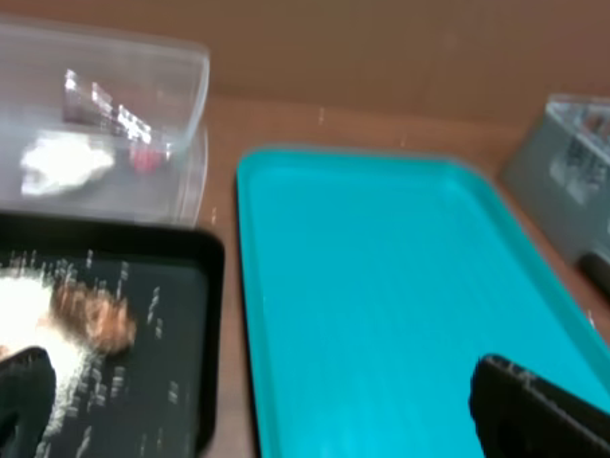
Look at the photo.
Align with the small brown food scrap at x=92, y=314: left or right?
Left!
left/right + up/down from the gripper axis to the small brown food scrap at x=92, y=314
To line the gripper up with the small brown food scrap at x=92, y=314 in its own frame, it should move 118 millimetres left and 119 millimetres down.
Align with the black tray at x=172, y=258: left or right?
Left!
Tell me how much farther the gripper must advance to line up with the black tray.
247 millimetres or so.
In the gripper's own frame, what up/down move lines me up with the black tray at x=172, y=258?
In the tool frame, the vertical correction needed to align with the black tray at x=172, y=258 is 122 millimetres down.
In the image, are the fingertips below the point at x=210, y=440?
No.
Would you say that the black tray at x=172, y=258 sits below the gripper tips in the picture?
No.
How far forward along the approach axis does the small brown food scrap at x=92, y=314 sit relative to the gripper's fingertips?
The small brown food scrap at x=92, y=314 is 167 millimetres ahead.
